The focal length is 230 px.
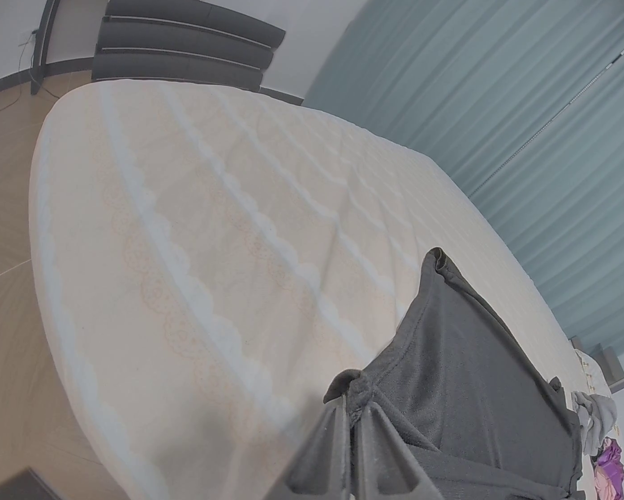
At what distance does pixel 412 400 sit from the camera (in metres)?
0.134

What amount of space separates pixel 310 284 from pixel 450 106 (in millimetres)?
1731

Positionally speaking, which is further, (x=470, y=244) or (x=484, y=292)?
(x=470, y=244)

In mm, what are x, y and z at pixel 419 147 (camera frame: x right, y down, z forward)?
(726, -746, 1479)

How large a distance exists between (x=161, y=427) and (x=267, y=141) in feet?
0.995

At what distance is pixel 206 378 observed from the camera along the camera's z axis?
0.106m

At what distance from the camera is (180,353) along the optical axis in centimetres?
10.8

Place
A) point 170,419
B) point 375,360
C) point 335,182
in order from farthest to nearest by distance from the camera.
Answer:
point 335,182
point 375,360
point 170,419

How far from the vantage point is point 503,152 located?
111.3 centimetres

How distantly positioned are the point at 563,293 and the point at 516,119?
1.201 m

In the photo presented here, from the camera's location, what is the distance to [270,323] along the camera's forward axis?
0.142 metres

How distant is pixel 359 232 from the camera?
0.851 feet

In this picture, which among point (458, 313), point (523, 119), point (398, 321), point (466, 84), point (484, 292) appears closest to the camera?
point (398, 321)

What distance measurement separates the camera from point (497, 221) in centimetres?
122.4

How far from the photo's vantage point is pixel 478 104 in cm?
114.3

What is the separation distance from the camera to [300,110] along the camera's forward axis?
0.452 metres

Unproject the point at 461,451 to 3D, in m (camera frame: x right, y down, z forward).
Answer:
(0.114, 0.158, 0.116)

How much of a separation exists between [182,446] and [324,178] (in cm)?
29.9

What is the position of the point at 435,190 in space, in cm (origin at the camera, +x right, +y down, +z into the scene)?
(37.3, -19.6, 65.6)

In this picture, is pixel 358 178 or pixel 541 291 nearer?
pixel 358 178

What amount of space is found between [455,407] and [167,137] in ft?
1.206

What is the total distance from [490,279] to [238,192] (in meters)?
0.529

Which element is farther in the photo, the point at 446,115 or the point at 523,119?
the point at 446,115
